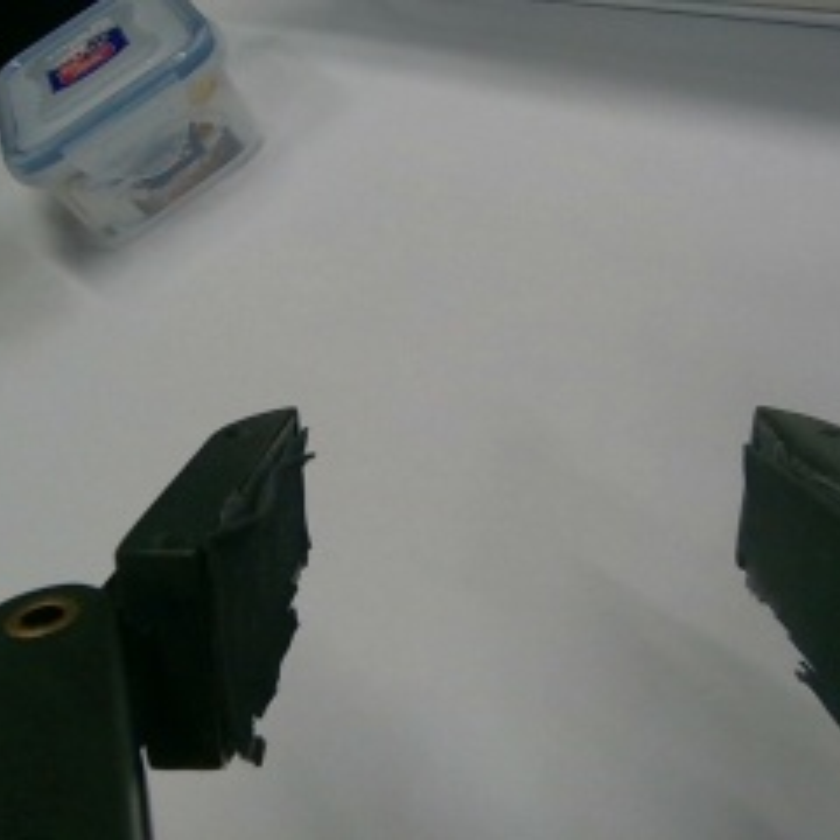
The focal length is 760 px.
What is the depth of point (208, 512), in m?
0.073
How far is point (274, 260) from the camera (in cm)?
27.1
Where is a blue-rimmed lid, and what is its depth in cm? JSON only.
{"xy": [131, 47], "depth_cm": 30.0}
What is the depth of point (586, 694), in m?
0.151
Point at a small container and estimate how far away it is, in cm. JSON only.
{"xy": [124, 120], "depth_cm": 27.6}
